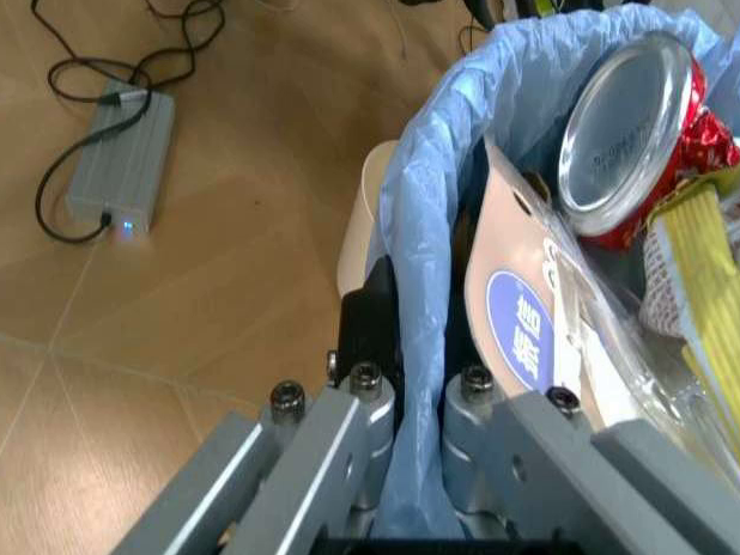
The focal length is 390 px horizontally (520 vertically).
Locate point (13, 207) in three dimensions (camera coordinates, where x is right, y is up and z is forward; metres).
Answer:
(-0.644, 0.095, 0.689)

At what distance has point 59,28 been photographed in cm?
86.6

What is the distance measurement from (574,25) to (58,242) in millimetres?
850

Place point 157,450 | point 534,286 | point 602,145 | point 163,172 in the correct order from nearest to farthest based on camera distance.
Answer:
1. point 534,286
2. point 602,145
3. point 157,450
4. point 163,172

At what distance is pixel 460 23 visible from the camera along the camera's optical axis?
156.6 centimetres

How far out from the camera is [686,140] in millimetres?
126

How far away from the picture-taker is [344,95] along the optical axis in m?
1.14

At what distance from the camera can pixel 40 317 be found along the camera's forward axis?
638 millimetres

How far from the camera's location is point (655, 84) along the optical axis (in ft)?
0.42

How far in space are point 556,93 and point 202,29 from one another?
1120 millimetres

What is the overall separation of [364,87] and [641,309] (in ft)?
3.76

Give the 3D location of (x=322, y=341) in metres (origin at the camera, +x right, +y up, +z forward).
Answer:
(-0.099, -0.101, 0.808)

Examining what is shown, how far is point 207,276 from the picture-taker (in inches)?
30.45

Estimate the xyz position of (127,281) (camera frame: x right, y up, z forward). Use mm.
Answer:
(-451, -6, 712)

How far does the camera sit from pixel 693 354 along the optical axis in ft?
0.37

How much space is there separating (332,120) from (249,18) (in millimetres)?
338

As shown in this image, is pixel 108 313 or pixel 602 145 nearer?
pixel 602 145

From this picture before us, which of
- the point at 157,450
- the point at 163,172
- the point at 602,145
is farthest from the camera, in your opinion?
the point at 163,172

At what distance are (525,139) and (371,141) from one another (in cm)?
98.6

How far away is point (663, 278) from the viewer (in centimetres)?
12.4

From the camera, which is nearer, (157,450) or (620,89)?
(620,89)

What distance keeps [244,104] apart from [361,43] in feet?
1.54

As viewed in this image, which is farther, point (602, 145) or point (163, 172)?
point (163, 172)
